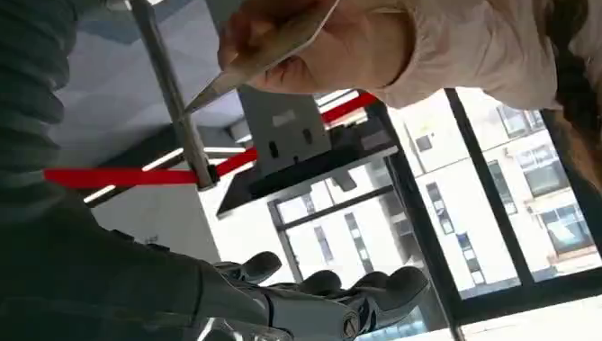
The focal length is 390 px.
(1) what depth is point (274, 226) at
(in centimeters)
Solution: 375.3 cm
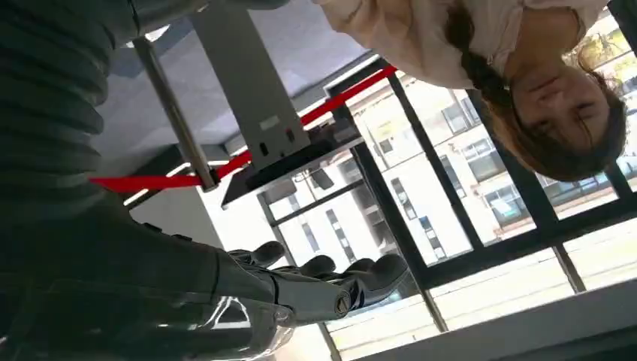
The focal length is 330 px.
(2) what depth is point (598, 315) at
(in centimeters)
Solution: 249.9 cm
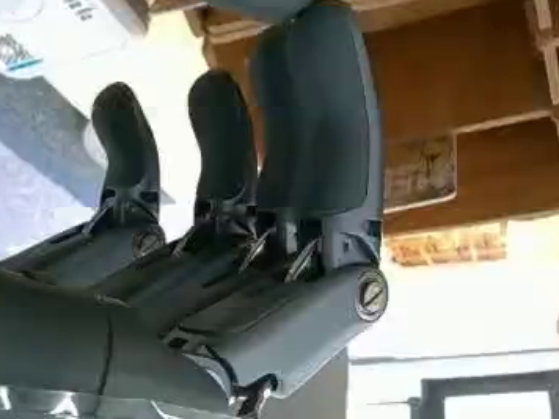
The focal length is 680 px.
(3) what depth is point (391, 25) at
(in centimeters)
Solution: 24.5 cm
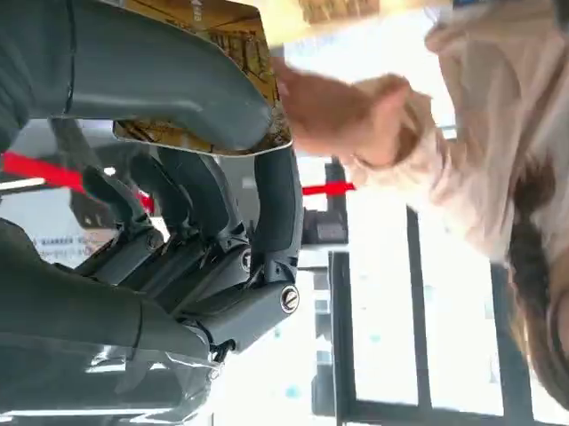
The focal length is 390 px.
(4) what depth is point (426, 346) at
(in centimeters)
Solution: 318.5 cm
